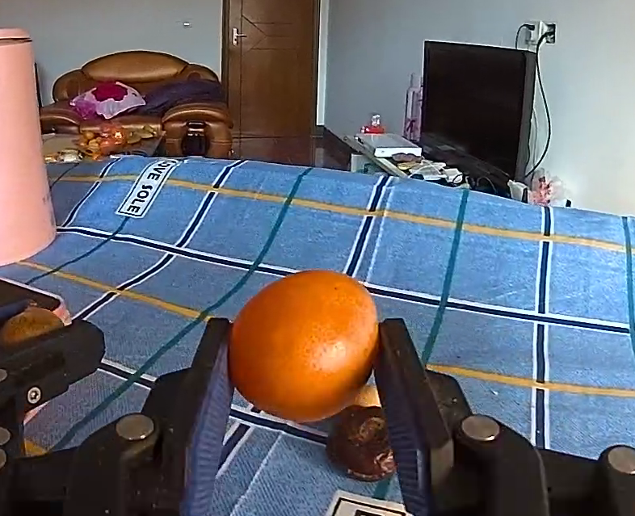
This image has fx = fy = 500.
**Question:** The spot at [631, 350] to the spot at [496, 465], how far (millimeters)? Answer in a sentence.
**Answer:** distance from the spot at [631, 350] to the spot at [496, 465] is roughly 319 mm

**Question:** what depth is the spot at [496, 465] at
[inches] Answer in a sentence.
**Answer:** The range from the camera to the spot at [496, 465] is 2.7 in.

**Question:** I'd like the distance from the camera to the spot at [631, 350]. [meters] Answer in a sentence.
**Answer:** In this image, the depth of the spot at [631, 350] is roughly 0.310 m.

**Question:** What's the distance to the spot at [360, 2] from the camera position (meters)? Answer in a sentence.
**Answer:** The estimated depth of the spot at [360, 2] from the camera is 3.318 m.

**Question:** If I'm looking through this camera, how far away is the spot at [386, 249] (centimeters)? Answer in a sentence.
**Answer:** In camera coordinates, the spot at [386, 249] has a depth of 40.9 cm.

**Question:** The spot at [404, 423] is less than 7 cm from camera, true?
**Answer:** no

